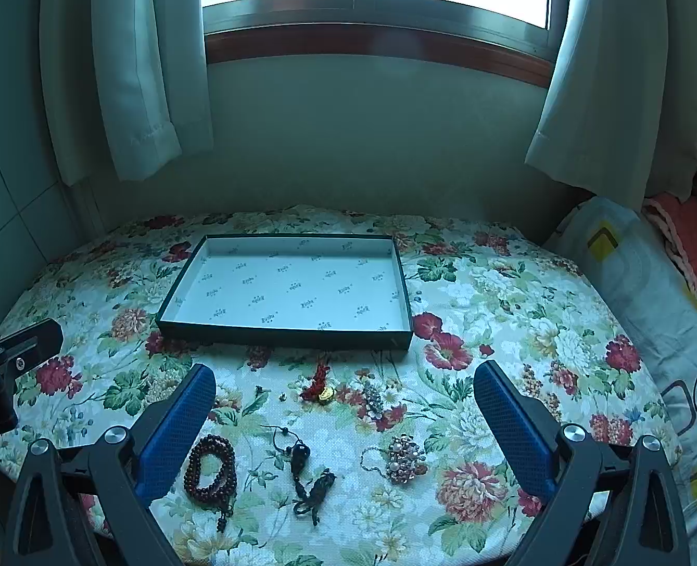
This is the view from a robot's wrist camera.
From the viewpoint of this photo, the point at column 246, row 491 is 247 mm away.
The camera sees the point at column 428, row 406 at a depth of 330 mm.
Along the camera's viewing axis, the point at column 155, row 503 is 218 mm out.
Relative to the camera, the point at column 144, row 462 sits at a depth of 61 mm.
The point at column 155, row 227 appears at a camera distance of 653 mm.
